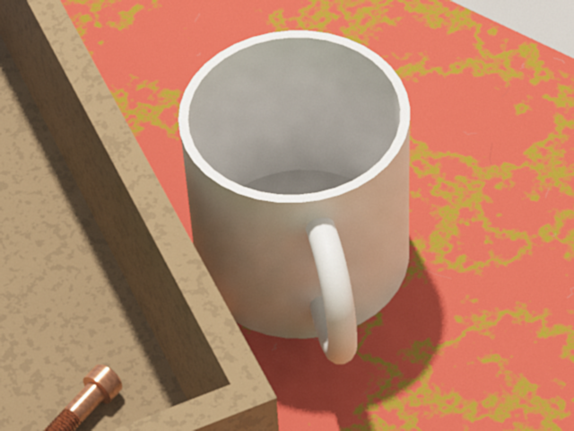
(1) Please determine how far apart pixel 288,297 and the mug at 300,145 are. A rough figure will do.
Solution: approximately 76 millimetres
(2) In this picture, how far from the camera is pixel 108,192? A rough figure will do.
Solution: approximately 787 millimetres
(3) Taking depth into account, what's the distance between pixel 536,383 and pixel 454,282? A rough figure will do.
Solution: approximately 53 millimetres
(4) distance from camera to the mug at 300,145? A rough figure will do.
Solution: approximately 836 millimetres
